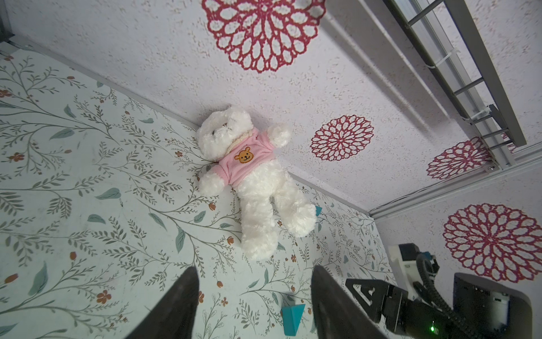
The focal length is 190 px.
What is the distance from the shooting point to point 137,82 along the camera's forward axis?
1.371 ft

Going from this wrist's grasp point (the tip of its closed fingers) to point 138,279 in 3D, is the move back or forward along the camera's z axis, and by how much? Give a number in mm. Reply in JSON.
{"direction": "forward", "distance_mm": 174}

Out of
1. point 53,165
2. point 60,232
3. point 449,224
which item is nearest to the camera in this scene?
point 60,232

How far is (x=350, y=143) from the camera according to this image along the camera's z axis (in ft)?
1.778

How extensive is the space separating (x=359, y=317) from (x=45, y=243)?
0.346 meters

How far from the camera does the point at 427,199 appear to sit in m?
0.669

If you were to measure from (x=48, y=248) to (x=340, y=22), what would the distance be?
53.5 cm

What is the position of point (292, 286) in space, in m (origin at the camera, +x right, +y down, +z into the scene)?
(0.075, 0.240, 0.408)

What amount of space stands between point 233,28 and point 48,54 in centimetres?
34.3

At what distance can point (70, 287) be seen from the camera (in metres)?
0.229

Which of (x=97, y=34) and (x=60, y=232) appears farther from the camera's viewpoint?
(x=97, y=34)

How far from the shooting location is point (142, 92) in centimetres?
43.3

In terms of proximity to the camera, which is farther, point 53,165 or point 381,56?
point 381,56

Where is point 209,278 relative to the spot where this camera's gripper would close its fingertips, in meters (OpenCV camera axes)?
(-0.082, 0.126, 0.226)

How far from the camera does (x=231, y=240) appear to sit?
377 millimetres

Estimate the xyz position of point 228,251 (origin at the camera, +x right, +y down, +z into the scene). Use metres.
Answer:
(-0.057, 0.150, 0.363)

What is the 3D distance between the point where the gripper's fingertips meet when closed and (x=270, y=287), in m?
0.332

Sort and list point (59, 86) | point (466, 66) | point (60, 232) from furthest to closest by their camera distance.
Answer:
point (466, 66) → point (59, 86) → point (60, 232)

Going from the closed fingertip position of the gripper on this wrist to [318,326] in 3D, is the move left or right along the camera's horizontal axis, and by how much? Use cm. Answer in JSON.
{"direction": "right", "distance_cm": 2.7}

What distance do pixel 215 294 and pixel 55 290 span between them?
20.1 centimetres

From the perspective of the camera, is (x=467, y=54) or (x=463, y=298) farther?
(x=467, y=54)

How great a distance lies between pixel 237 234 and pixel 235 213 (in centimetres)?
4.1

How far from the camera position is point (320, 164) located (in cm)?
61.2

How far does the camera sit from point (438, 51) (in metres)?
0.330

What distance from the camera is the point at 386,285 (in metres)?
0.323

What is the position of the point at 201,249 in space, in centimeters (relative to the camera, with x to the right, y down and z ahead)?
(-10.0, 13.6, 33.7)

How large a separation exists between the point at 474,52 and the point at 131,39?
0.533m
